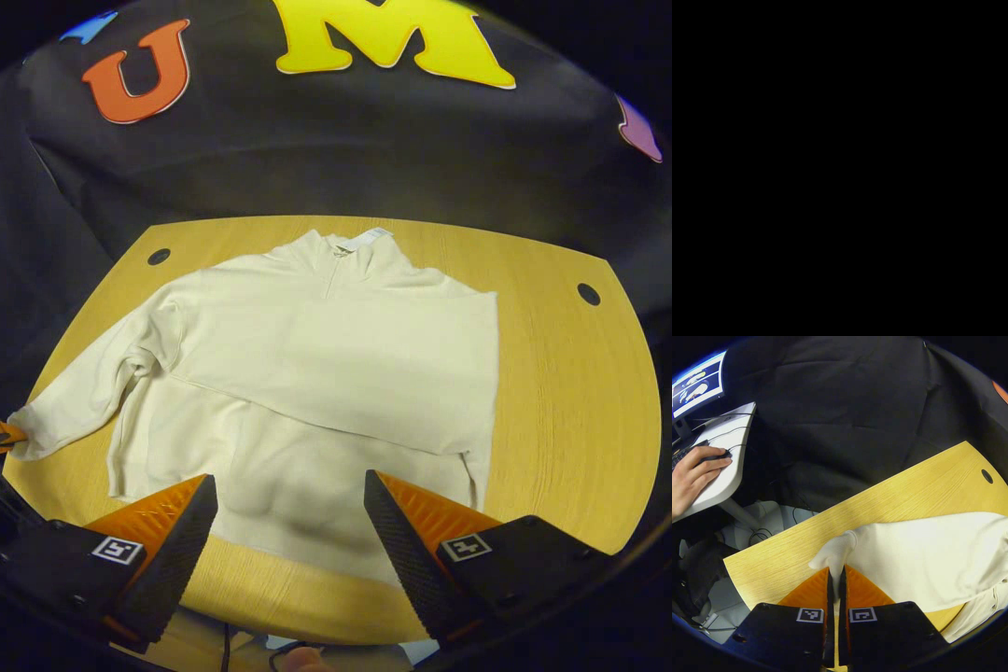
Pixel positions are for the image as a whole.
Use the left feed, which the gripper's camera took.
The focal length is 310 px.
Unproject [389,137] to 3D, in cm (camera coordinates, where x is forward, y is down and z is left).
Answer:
(39.8, -37.8, -10.6)

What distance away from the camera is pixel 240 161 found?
0.478 metres

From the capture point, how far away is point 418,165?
1.438ft

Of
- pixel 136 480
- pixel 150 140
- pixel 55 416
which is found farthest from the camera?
pixel 150 140

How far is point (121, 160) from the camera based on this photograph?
1.487 ft

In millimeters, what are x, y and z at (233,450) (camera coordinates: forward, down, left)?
(276, 134, 102)

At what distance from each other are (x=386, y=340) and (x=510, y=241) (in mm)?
389

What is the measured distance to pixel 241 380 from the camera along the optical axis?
0.341 m

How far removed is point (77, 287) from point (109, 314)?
482 mm

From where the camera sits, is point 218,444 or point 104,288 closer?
point 218,444

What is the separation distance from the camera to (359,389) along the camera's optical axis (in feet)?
1.065

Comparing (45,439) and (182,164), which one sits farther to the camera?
(182,164)

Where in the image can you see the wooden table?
(570, 401)

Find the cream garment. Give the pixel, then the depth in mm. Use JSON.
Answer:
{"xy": [309, 374], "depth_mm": 343}

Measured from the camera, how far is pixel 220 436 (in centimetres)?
29.1

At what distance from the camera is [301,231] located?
549mm

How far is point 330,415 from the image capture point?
0.299 metres

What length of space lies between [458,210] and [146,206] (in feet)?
2.401

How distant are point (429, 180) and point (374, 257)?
0.212 metres
